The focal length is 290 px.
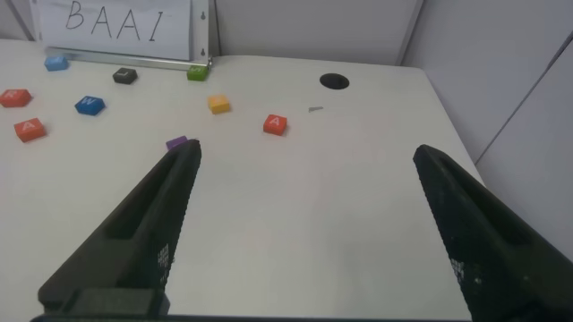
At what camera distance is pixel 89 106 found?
0.463m

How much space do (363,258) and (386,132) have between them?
0.235 metres

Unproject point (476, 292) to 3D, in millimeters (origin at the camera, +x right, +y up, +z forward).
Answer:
(58, -38, 86)

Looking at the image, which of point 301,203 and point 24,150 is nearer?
point 301,203

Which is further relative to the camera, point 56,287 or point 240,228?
point 240,228

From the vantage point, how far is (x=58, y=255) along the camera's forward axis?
30.8cm

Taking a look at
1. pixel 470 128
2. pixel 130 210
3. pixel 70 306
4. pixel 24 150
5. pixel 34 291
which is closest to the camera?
pixel 70 306

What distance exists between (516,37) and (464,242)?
448mm

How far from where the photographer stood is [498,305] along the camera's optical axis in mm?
77

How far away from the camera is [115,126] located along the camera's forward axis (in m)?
0.453

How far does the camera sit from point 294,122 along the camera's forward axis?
1.590 ft

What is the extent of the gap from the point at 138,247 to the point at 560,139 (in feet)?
1.450

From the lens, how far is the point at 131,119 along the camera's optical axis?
1.532ft

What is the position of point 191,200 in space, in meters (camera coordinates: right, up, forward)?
(-0.118, -0.046, 0.367)

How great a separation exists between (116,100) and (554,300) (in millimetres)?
575

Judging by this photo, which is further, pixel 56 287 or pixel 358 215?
pixel 358 215

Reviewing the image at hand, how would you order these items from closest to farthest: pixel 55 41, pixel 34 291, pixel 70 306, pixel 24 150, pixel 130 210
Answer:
1. pixel 70 306
2. pixel 130 210
3. pixel 34 291
4. pixel 24 150
5. pixel 55 41

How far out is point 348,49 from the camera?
0.650m

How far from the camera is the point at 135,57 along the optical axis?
0.570m

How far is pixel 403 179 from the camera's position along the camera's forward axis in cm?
41.2

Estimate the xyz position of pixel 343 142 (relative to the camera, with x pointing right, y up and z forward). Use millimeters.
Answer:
(92, 34, 456)

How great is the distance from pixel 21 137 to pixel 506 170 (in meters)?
0.695

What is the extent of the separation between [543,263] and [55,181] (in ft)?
1.550
